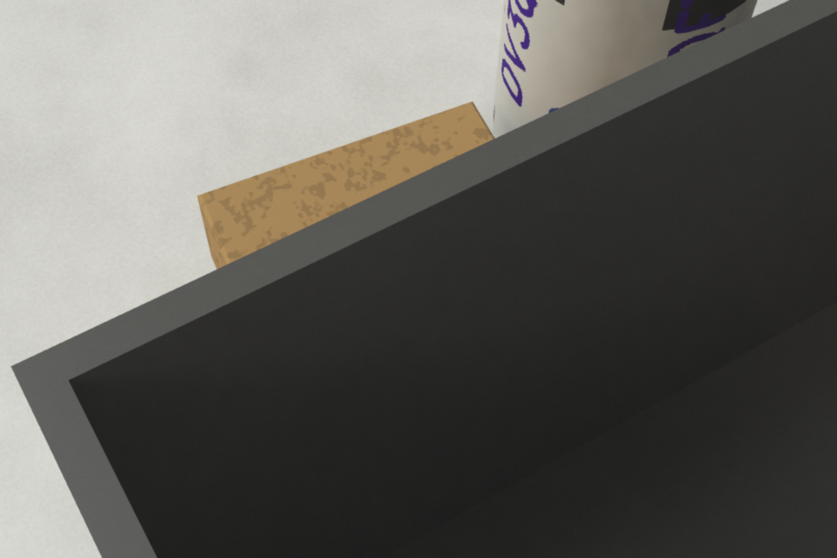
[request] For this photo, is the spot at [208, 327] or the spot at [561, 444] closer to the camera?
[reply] The spot at [208, 327].
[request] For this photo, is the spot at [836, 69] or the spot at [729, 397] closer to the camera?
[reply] The spot at [836, 69].
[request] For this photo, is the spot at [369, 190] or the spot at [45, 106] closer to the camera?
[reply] The spot at [369, 190].
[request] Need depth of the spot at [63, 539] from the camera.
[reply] About 25.7 centimetres.
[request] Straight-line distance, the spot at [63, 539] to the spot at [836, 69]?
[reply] About 17.4 centimetres.
